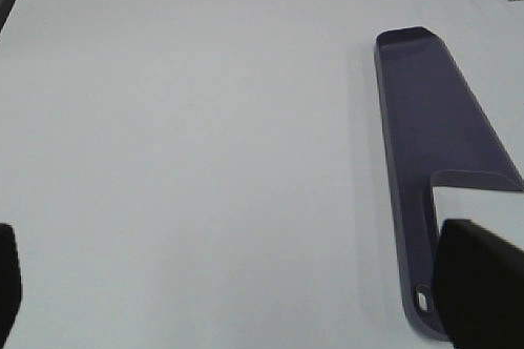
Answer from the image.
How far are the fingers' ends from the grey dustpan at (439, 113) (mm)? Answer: I estimate 425 mm.
